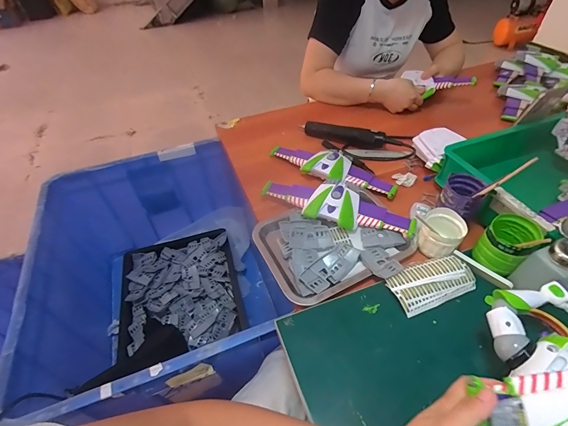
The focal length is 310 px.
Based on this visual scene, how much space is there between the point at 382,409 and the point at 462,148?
475 mm

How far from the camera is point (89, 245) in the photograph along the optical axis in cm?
94.5

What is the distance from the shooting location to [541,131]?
63.2 cm

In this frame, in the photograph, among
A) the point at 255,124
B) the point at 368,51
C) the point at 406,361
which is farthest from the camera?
the point at 368,51

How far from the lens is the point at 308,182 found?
0.662 meters

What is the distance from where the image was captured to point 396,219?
0.548 m

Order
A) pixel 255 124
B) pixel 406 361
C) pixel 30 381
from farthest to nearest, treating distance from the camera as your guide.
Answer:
pixel 255 124, pixel 30 381, pixel 406 361

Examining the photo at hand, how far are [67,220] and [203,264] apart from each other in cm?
39.7

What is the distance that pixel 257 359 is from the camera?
1.920 feet

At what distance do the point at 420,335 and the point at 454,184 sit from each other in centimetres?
26.4

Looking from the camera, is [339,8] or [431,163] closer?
[431,163]

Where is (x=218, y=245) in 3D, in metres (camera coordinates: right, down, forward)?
(-0.202, 0.099, 0.939)

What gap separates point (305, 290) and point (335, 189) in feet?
0.644

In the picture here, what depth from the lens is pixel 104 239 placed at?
959 mm

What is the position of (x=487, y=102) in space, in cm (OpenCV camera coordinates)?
(58.9, -32.0, 88.5)

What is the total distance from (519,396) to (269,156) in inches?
23.14

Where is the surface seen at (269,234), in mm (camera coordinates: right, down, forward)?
(-27, 40, 561)

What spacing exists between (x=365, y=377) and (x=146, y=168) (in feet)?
2.474

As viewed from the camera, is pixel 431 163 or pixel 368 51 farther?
pixel 368 51

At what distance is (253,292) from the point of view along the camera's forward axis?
3.029 feet

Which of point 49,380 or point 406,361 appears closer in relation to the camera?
point 406,361

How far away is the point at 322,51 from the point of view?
2.738 ft

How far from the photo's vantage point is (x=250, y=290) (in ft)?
3.043
